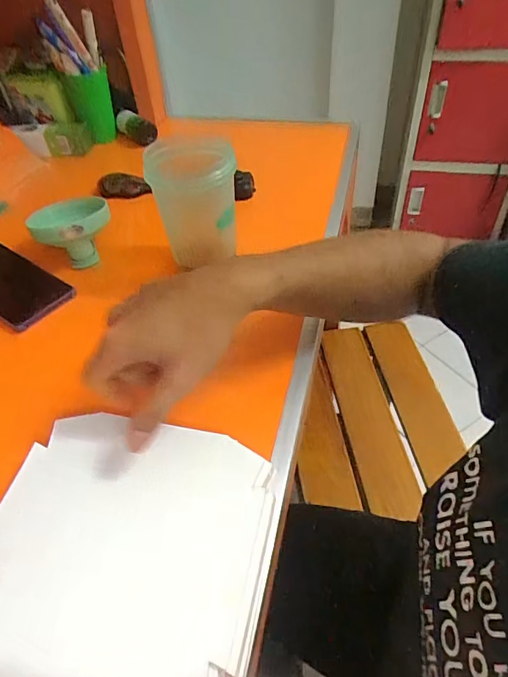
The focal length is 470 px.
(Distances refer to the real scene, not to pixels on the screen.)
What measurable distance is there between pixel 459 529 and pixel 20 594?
0.895 feet

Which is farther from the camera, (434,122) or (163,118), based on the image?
(434,122)

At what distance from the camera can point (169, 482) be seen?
34.8cm

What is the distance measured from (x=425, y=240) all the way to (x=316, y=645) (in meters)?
0.516

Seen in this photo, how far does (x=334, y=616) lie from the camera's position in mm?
612

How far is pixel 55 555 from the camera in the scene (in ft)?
1.031

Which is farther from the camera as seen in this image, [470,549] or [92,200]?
[92,200]

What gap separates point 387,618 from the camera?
60.3cm

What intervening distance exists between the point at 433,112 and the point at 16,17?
107.4 cm

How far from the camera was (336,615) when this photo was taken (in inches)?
24.09

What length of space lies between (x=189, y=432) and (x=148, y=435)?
0.047 meters

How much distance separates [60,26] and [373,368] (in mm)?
833

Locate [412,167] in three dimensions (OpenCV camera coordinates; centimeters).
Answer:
(51.7, -56.0, 152.1)

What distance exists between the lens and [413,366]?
1000 mm

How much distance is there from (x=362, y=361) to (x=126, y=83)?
0.709 meters

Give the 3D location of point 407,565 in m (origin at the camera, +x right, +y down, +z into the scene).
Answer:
(0.207, 0.307, 0.630)

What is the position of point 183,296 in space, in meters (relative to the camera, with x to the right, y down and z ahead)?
(-0.048, -0.029, 0.320)

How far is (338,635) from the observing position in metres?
0.599

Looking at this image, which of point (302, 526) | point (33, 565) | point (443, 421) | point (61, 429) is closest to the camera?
point (33, 565)

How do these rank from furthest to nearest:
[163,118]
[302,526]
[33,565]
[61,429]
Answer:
[163,118]
[302,526]
[61,429]
[33,565]

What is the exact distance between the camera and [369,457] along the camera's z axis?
1.089 meters

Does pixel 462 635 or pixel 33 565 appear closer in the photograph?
pixel 462 635

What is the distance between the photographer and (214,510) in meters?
0.336
